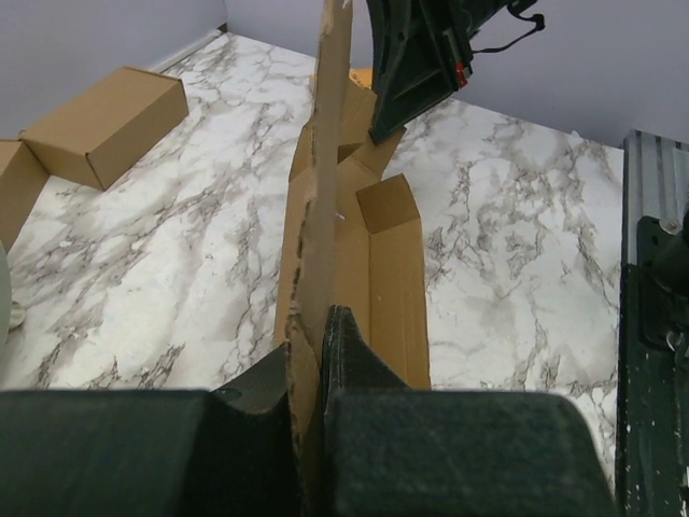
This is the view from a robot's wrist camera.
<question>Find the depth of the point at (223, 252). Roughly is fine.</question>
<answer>45 cm</answer>
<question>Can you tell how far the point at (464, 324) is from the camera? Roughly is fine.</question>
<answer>42 cm</answer>
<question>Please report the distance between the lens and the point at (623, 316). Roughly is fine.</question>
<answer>44 cm</answer>
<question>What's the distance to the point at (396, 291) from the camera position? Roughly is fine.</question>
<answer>31 cm</answer>
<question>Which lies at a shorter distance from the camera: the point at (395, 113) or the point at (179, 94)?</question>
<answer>the point at (395, 113)</answer>
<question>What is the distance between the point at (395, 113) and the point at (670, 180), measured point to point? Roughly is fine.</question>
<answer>48 cm</answer>
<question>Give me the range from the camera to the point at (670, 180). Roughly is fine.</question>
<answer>59 cm</answer>
